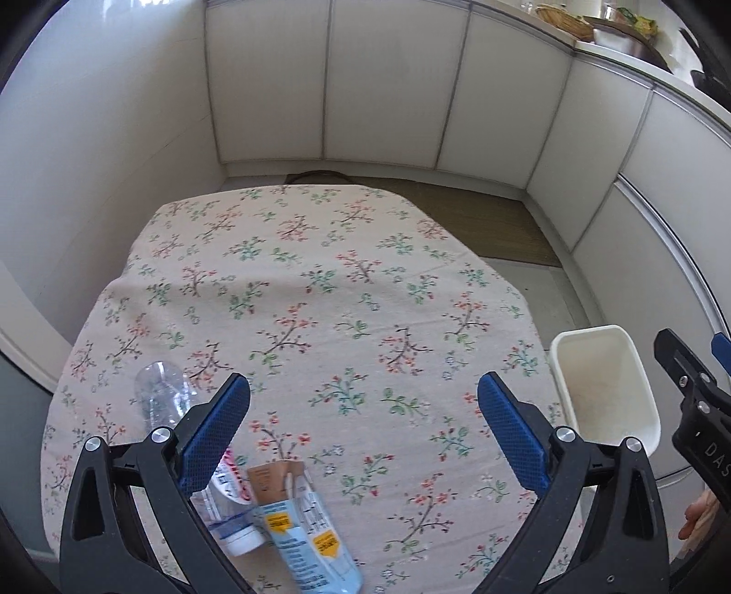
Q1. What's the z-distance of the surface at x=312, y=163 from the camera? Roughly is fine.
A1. around 92 cm

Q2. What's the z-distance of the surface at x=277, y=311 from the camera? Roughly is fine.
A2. around 29 cm

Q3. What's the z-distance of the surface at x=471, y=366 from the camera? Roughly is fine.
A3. around 27 cm

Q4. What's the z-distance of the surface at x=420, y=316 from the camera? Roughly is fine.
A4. around 30 cm

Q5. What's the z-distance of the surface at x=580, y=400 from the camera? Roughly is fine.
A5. around 41 cm

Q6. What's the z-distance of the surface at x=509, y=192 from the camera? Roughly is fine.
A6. around 99 cm

